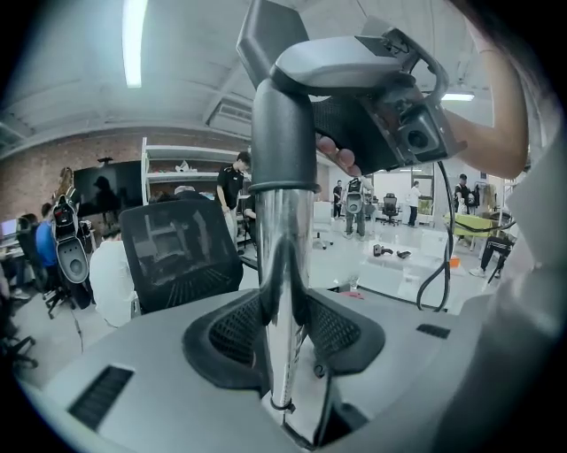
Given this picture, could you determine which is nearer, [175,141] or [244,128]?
[175,141]

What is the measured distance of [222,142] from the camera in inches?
107.61

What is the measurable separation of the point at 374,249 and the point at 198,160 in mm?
3392

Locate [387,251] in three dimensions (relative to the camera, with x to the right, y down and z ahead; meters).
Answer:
(1.044, 0.270, 1.131)

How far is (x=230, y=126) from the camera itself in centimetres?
247.0

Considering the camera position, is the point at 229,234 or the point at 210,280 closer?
the point at 210,280

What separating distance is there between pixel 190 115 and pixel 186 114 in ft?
0.286

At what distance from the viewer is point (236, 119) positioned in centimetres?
225.7

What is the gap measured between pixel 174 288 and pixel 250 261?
0.377 metres

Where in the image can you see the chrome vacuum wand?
(282, 266)

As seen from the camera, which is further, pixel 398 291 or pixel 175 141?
pixel 175 141

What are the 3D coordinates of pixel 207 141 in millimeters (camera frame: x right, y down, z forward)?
(-1683, -1878, 2488)

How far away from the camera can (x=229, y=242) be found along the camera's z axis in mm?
681

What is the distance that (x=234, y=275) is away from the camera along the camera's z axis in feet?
2.190

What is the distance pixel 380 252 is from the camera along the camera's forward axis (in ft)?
3.711

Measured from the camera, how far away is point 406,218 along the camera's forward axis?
3.518 meters

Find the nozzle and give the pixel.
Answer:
(282, 134)

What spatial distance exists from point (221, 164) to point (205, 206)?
2690 mm

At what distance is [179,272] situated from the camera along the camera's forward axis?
1.589ft
